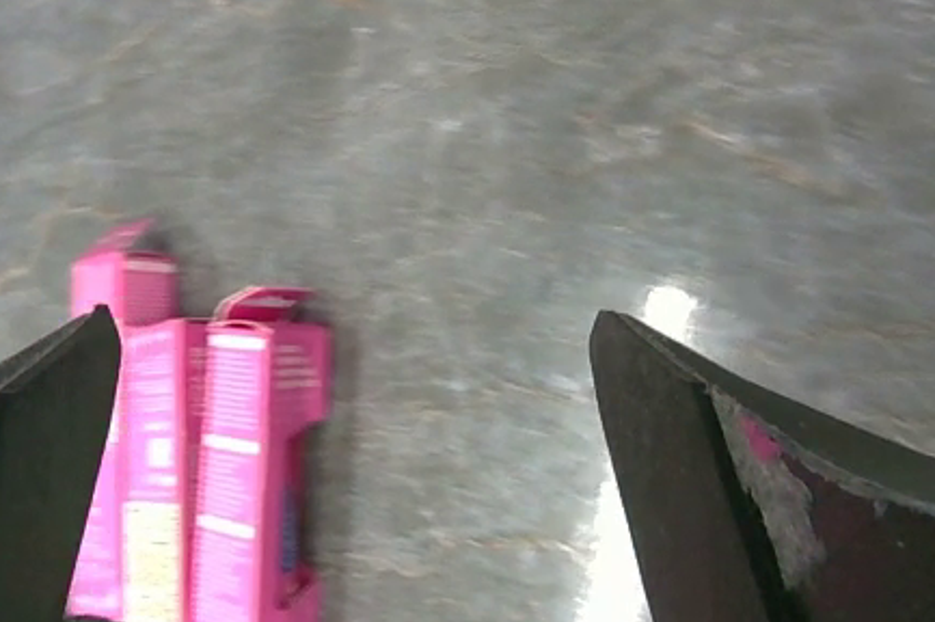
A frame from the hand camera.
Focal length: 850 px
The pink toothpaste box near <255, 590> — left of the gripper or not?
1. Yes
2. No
1.
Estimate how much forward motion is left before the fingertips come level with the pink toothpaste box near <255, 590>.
0.012 m.
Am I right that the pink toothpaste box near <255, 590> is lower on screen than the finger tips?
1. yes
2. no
1.
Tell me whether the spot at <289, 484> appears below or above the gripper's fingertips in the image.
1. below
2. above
1.
